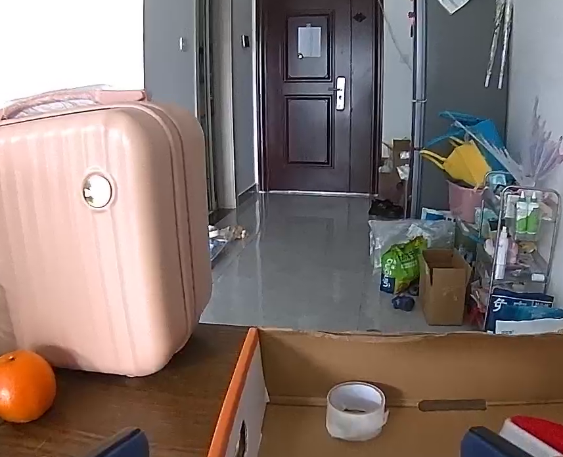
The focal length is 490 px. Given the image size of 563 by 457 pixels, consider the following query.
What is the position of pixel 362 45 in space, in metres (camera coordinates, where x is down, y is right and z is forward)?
(-1.725, 0.721, 4.326)

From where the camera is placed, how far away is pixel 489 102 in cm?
266.0

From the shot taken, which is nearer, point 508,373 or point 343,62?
point 508,373

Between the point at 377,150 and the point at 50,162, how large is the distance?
4390 millimetres

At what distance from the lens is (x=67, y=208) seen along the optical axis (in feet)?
1.19

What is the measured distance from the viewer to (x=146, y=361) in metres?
0.40

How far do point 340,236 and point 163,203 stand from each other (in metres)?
3.10

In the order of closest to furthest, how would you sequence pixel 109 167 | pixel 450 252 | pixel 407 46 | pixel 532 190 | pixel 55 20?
pixel 109 167, pixel 532 190, pixel 450 252, pixel 55 20, pixel 407 46

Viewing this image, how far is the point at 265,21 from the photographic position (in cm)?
443.7

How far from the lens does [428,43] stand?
2.65 meters

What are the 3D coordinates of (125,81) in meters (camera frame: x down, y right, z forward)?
(-0.834, -0.852, 2.543)

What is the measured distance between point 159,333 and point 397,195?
12.000 ft

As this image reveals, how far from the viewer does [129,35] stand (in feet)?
8.10

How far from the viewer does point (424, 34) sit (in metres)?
2.64

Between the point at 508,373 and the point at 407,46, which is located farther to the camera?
the point at 407,46

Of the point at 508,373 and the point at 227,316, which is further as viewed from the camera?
the point at 227,316

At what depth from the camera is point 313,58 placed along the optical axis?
4.46 meters

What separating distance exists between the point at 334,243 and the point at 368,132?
1.65 m

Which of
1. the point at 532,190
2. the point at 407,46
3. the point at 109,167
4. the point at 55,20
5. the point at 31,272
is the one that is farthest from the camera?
the point at 407,46

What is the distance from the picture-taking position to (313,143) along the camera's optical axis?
4672 millimetres

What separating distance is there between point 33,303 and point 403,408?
1.095 feet

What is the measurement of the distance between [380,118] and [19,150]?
14.384 ft

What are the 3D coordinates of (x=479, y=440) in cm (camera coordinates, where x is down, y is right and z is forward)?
(5.5, 5.3, 11.4)
